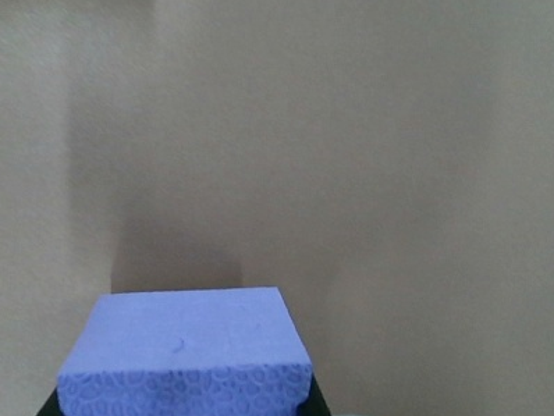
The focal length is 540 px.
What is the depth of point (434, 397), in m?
0.202
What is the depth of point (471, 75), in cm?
18.8
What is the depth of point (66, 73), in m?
0.179
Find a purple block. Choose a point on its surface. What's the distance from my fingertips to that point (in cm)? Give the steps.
Where the fingertips would meet: pixel (190, 384), depth ~ 16.4 cm
Purple block: pixel (184, 384), depth ~ 12.0 cm
Ahead = object depth - fingertip depth = 12.0 - 16.4 = -4.4 cm
Right of the fingertips ~ 0.2 cm
Down from the fingertips ~ -1.6 cm
Distance = sqrt(ahead**2 + right**2 + down**2) = sqrt((-4.4)**2 + 0.2**2 + (-1.6)**2) = 4.7 cm
